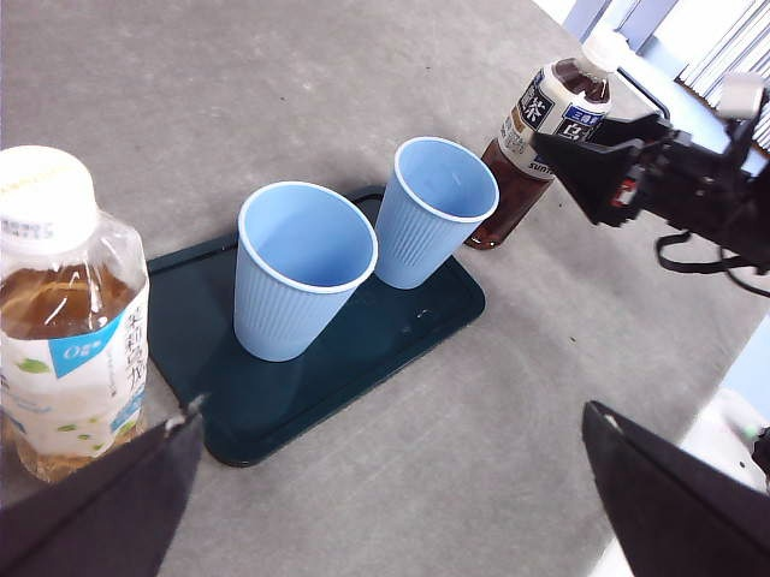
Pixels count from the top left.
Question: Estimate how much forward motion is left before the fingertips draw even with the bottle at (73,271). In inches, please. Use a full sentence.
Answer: The forward distance from the fingertips along the gripper's pointing direction to the bottle at (73,271) is 2.4in.

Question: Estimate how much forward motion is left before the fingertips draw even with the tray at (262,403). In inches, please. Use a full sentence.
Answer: The forward distance from the fingertips along the gripper's pointing direction to the tray at (262,403) is 8.3in.

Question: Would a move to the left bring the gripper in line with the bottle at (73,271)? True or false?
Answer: true

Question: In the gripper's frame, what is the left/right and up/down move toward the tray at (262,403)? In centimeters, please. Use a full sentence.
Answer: The sideways and vertical offset from the gripper's axis to the tray at (262,403) is 8.9cm to the left and 12.9cm down.

